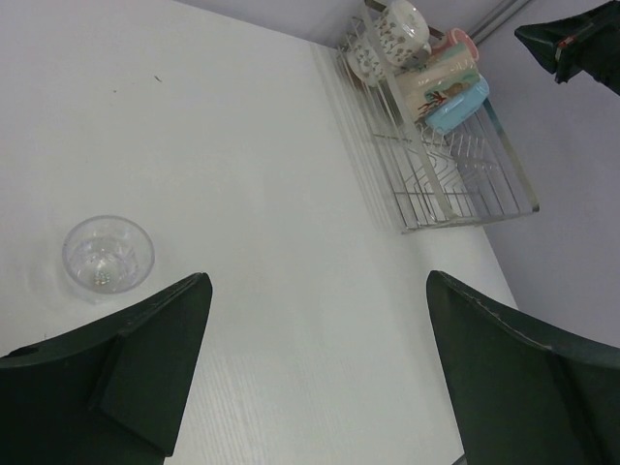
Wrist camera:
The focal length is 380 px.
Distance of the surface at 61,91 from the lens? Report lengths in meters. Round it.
about 0.38 m

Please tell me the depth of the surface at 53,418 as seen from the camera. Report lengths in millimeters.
about 63 mm

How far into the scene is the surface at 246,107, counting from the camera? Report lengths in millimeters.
about 522 mm

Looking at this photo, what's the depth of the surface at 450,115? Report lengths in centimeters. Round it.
about 73 cm

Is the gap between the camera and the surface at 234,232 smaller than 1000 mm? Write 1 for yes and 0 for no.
1

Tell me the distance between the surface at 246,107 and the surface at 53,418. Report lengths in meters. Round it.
about 0.51 m

